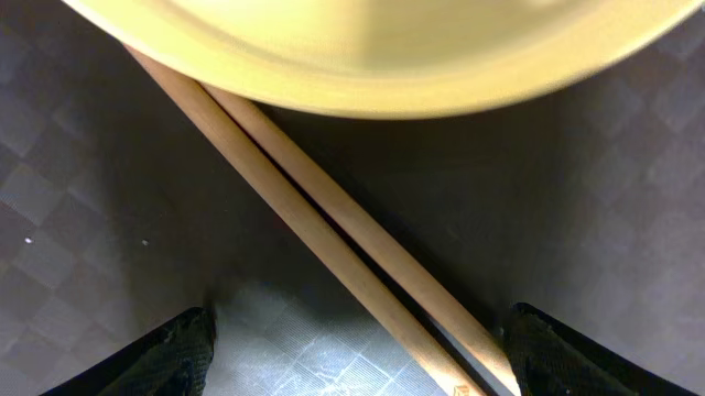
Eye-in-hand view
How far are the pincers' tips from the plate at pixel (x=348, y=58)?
about 6.8 centimetres
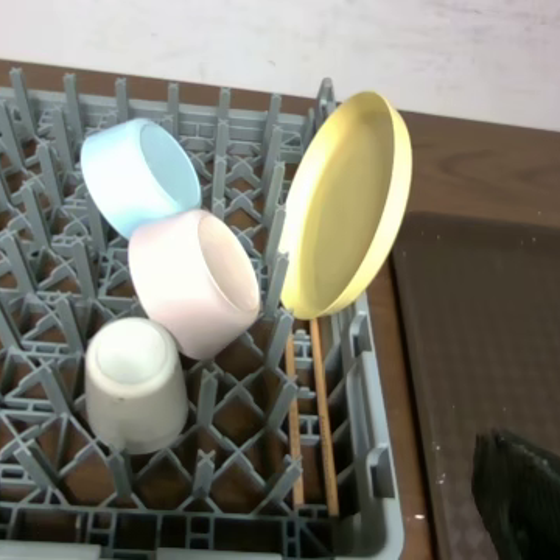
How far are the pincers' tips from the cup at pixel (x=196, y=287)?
about 25.4 centimetres
